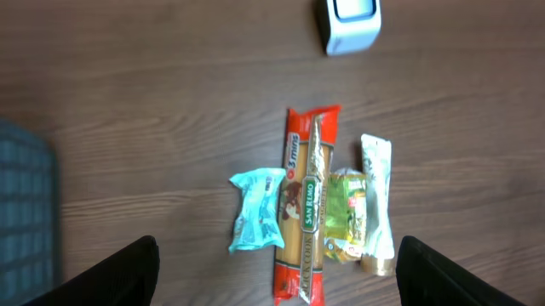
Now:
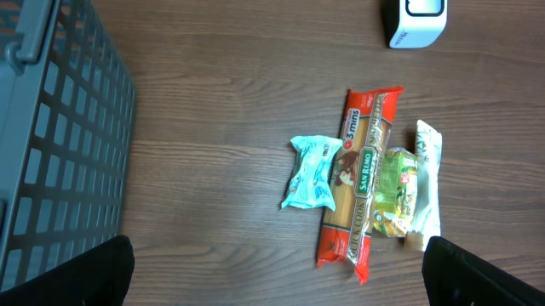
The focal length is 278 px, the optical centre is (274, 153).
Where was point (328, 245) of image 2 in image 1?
[281, 284]
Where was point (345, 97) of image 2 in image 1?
[285, 118]
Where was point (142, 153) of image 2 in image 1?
[75, 216]
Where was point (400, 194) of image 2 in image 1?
[350, 217]
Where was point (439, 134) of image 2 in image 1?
[388, 143]
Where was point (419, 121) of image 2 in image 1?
[363, 136]
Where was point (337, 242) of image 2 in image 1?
[289, 281]
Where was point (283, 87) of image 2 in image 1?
[217, 118]
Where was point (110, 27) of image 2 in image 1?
[14, 79]
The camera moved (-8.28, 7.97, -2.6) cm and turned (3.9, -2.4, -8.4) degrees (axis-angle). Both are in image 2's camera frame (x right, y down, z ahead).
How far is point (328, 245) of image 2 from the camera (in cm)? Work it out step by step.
Same point in image 1: (281, 284)
Lens distortion: small
With the camera's turn undone = (281, 284) rotated by (-3.9, 2.4, 8.4) degrees = (272, 308)
Disparity in y = 308 - 245 = 63 px
Pixels from centre = 308 - 153 = 155 px
Depth = (focal length × move down - pixels from centre × move ahead) / disparity = (278 × 7.97 - 155 × (-2.6)) / 63 = (2215.66 - (-403)) / 63 = 2618.66 / 63 = 41.6 cm
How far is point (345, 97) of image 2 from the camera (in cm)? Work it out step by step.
Same point in image 1: (285, 118)
Lens distortion: small
With the camera's turn undone = (285, 118) rotated by (-3.9, 2.4, 8.4) degrees = (300, 140)
Disparity in x = 300 - 345 = -45 px
Pixels from centre = 300 - 274 = 26 px
Depth = (focal length × move right - pixels from centre × move ahead) / disparity = (278 × (-8.28) - 26 × (-2.6)) / (-45) = (-2301.84 - (-67.6)) / (-45) = -2234.24 / (-45) = 49.6 cm
